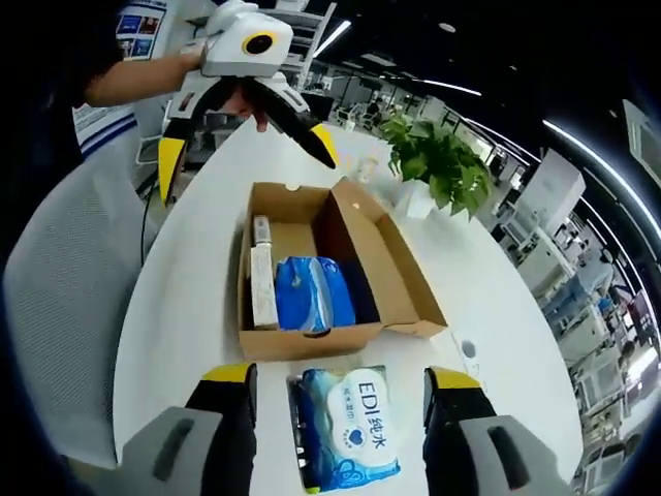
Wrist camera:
Query: Which object lies further away from the lens, the blue-and-white tissue pack marked EDI at 351,426 or the blue soft pack at 310,291?
Result: That's the blue soft pack.
Query: Estimate how far from the lens the white-and-tan box at 263,281 is. Use centimetres.
Result: Somewhere near 25.4 centimetres.
Query: distance from camera to the spot at 282,323 in centimetres?
Result: I'd estimate 24.9 centimetres.
Query: the depth at the open brown shoe box at 310,258 in centimetres?
Result: Looks like 31.2 centimetres.
Query: If I'm looking through this camera, how far away is the spot at 396,415 in centimetres?
Result: Its depth is about 24.1 centimetres.
Query: I need to know which of the white table at 186,300 and the potted plant at 439,160 is farther from the camera.
Result: The potted plant, it's more distant.
Query: Tell me which of the spot at 406,268 and the spot at 355,300 sits nearer to the lens.
Result: The nearer one is the spot at 355,300.
